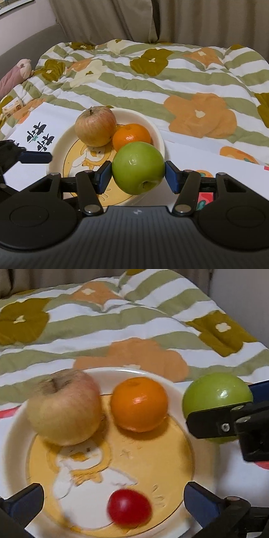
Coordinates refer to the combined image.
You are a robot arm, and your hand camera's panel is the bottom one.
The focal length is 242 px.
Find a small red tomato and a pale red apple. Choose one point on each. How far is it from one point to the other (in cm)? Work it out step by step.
Small red tomato: at (129, 506), depth ≈ 17.6 cm
Pale red apple: at (65, 407), depth ≈ 19.7 cm
Offset across the image ≈ 9.3 cm
Depth offset = 19.7 - 17.6 = 2.1 cm
Distance = sqrt(offset across the image^2 + depth offset^2) = sqrt(9.3^2 + 2.1^2) = 9.5 cm
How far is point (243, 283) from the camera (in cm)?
83.3
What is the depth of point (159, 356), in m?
0.60
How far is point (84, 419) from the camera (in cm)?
20.5
